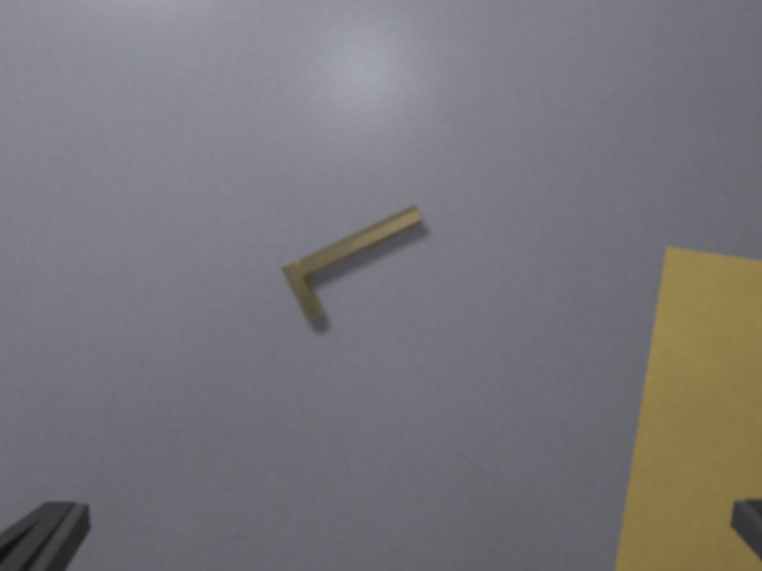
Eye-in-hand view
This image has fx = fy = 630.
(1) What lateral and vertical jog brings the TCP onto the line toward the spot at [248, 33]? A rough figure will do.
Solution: Pointing the fingers straight at the spot at [248, 33] calls for a shift of 4 cm to the left and 8 cm up.
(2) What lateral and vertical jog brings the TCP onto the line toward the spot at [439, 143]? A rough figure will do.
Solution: Pointing the fingers straight at the spot at [439, 143] calls for a shift of 2 cm to the right and 5 cm up.
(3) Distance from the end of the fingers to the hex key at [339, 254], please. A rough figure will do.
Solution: From the fingertips, the distance to the hex key at [339, 254] comes to 11 cm.
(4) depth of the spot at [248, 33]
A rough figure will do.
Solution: From the lens, the spot at [248, 33] is about 20 cm away.
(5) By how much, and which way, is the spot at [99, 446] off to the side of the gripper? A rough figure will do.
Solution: The side offset from the fingertips to the spot at [99, 446] works out to 9 cm to the left.
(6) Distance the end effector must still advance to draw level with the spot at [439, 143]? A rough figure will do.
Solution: Measured along the approach axis, the fingertips are short of the spot at [439, 143] by 12 cm.
